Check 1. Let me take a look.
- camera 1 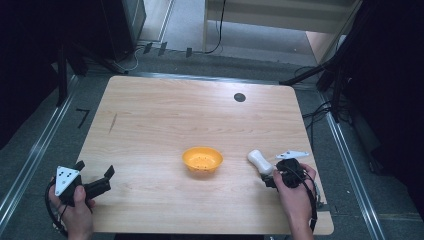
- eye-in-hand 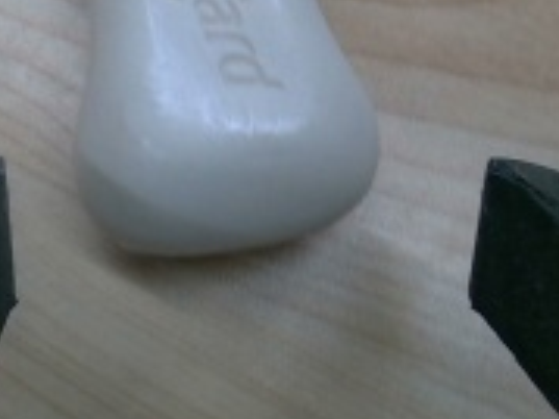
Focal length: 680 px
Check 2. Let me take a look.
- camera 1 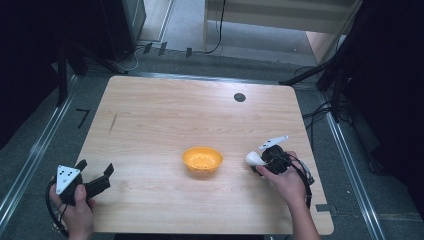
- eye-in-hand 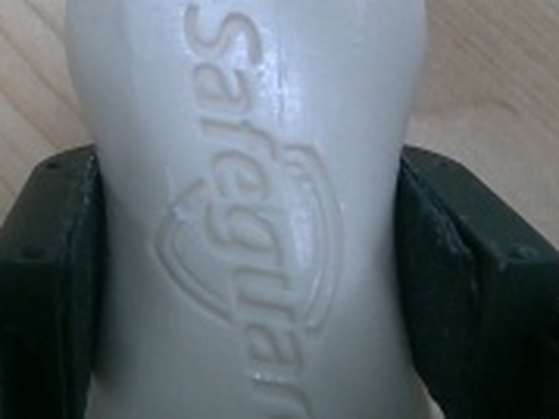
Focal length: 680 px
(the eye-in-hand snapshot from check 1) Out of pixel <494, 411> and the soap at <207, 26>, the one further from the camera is pixel <494, 411>.
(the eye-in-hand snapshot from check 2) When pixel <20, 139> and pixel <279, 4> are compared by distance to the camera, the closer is pixel <279, 4>.
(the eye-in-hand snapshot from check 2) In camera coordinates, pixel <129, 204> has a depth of 80 millimeters.
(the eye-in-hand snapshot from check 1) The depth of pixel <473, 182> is 137 millimeters.
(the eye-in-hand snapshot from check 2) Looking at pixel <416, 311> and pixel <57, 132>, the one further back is pixel <57, 132>.
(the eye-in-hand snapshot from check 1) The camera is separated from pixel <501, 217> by 96 millimeters.
